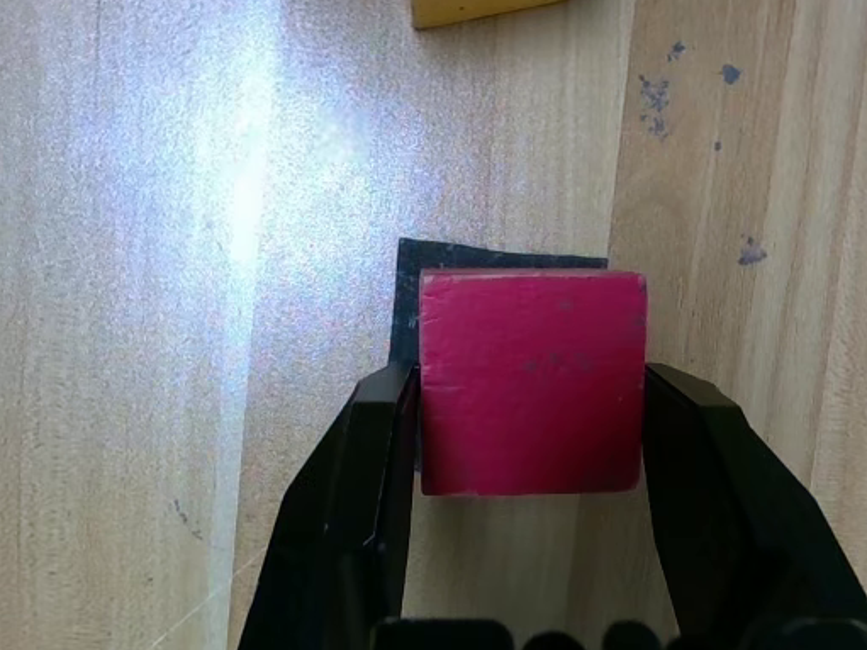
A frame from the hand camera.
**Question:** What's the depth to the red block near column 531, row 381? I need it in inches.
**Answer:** From the lens, the red block near column 531, row 381 is about 4.5 in away.

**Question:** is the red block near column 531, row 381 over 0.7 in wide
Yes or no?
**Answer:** yes

